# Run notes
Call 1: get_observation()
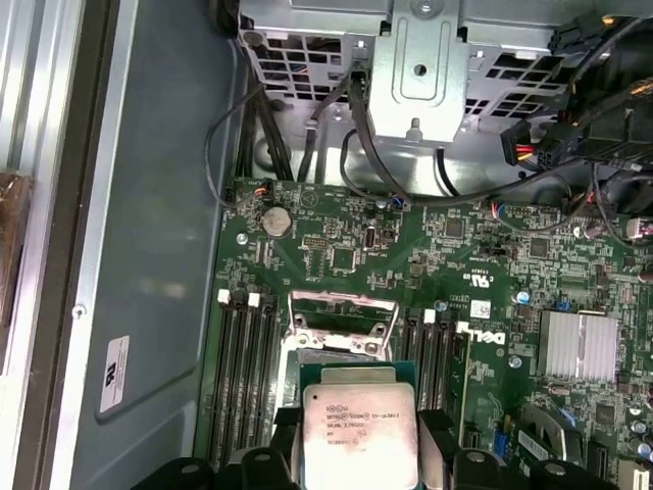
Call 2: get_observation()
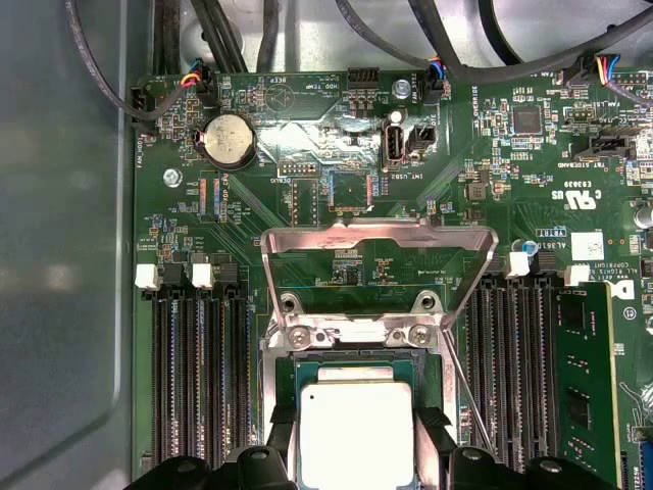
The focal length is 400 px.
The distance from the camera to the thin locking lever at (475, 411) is 158 mm.
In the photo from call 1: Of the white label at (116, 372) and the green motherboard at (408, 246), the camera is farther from the green motherboard.
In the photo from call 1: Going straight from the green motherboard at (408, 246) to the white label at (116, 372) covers 190 mm.
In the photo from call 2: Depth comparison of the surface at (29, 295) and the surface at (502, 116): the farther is the surface at (502, 116).
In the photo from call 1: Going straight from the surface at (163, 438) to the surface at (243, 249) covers 128 mm.
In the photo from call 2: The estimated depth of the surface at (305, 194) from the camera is 164 mm.
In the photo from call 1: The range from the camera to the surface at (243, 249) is 285 mm.
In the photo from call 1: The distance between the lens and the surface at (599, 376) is 252 mm.
